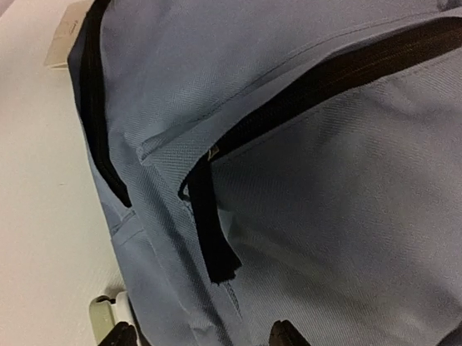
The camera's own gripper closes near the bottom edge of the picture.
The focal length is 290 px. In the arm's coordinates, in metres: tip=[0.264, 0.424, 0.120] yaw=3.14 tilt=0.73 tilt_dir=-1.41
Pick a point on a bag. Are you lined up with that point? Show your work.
Bag: pixel (283, 137)
Where the gripper would land if lowered straight down: (224, 311)
Offset right in the picture ≈ 0.032 m
Offset up in the picture ≈ 0.083 m
Picture right, in the arm's axes = (cos(yaw), sin(yaw)) = (cos(3.14), sin(3.14)) = (-1.000, 0.002)
Picture up, in the arm's axes = (-sin(yaw), cos(yaw)) = (-0.002, -1.000)
Move = offset right × picture right + offset up × picture up = 0.032 × (-1.000, 0.002) + 0.083 × (-0.002, -1.000) = (-0.032, -0.083) m
New position = tip + move = (0.264, 0.424) + (-0.032, -0.083) = (0.232, 0.341) m
Length of the move = √((-0.032)² + (-0.083)²) = 0.089 m
Lined up (within 0.02 m)? 0.089 ≥ 0.02, so no
